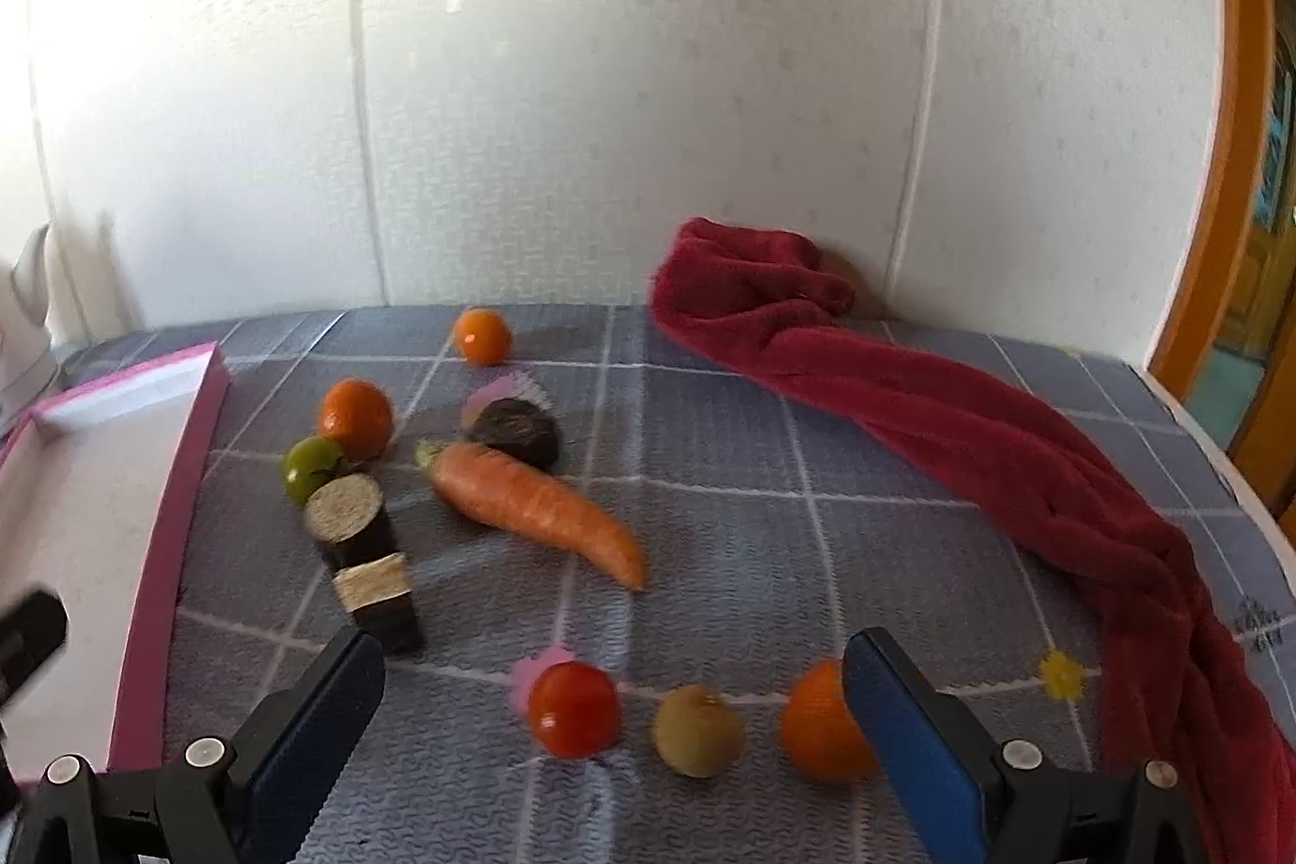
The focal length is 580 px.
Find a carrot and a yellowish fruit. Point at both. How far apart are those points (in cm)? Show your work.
Carrot: at (480, 481), depth ≈ 22.8 cm
Yellowish fruit: at (699, 732), depth ≈ 15.2 cm
Offset across the image ≈ 10.4 cm
Depth offset = 22.8 − 15.2 = 7.6 cm
Straight-line distance = √(offset across the image² + depth offset²) = √(10.4² + 7.6²) = 12.9 cm
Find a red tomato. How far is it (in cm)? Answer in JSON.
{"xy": [574, 702], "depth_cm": 15.8}
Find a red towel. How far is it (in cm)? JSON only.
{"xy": [746, 299], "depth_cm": 30.6}
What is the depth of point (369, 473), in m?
0.267
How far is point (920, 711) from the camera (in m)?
0.076
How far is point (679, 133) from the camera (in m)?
0.339
